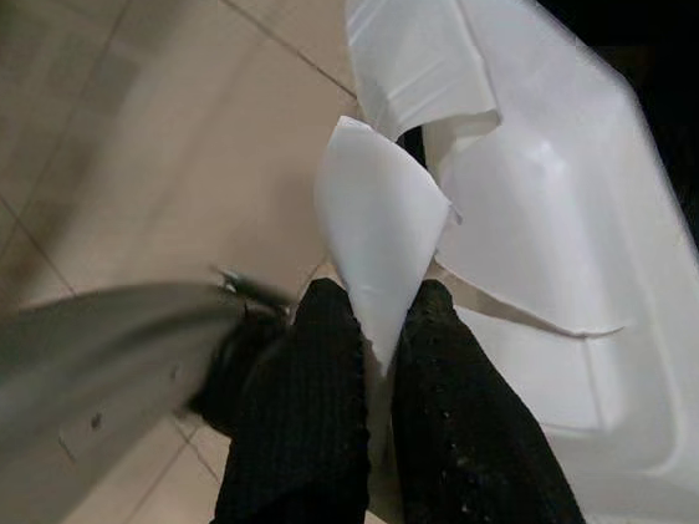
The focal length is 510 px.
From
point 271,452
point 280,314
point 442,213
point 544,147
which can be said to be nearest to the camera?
point 271,452

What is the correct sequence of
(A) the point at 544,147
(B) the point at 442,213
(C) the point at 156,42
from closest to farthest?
(B) the point at 442,213 → (A) the point at 544,147 → (C) the point at 156,42

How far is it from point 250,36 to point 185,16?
0.463 feet

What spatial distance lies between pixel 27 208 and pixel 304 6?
0.674 meters

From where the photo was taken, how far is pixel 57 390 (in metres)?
0.203

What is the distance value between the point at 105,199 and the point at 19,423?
774 mm

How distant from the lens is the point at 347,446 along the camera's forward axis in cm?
5.7

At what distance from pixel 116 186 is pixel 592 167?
834mm

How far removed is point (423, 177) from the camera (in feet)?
0.294

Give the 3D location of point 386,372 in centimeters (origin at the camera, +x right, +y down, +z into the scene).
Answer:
(0.5, 1.7, 7.5)

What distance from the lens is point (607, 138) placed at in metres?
0.217

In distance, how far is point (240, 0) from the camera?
766 millimetres

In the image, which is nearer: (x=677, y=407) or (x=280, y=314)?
(x=677, y=407)

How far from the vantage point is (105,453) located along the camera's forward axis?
0.791 ft

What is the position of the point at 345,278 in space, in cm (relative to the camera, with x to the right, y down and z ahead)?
(-0.1, 0.3, 8.1)

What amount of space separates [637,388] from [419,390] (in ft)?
0.481

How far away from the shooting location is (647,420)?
17.0 cm

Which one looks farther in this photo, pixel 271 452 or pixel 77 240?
pixel 77 240

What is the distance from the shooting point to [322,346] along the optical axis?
0.218 ft

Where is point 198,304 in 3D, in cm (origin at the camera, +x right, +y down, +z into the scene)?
(-9.4, 2.6, 30.7)

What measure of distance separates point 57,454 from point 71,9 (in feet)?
3.150

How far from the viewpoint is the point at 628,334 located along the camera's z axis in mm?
188

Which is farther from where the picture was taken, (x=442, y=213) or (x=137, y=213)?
(x=137, y=213)
